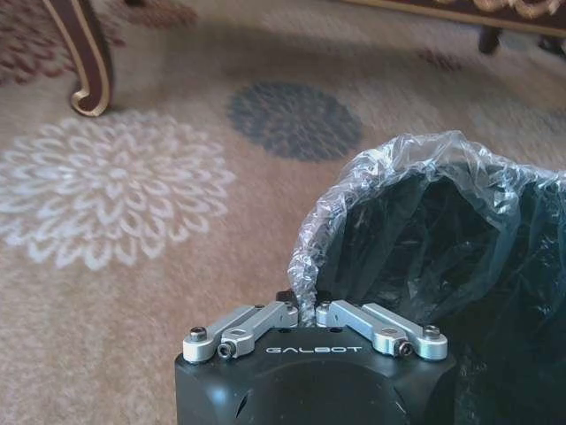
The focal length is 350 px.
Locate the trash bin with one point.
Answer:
(443, 257)

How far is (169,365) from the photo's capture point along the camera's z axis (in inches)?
18.60

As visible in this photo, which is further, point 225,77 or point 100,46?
point 225,77

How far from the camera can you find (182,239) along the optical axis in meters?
0.61

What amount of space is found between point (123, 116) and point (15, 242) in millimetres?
385

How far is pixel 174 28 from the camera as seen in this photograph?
1.18m

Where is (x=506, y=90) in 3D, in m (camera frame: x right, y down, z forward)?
(0.883, -0.505, 1.369)

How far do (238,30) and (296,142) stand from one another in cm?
67.2

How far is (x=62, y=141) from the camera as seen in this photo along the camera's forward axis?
0.72 m

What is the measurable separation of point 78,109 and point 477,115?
3.898ft

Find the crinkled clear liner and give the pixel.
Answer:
(397, 167)

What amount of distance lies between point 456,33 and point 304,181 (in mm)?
1545

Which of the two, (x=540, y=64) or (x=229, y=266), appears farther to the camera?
(x=540, y=64)

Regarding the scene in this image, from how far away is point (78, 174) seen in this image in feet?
2.20

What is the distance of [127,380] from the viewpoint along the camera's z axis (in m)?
0.45

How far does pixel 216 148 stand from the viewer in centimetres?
79.9

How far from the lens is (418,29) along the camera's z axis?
167.8cm

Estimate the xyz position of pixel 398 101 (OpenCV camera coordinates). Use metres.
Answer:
(0.373, -0.379, 1.130)

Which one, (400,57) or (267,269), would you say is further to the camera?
(400,57)
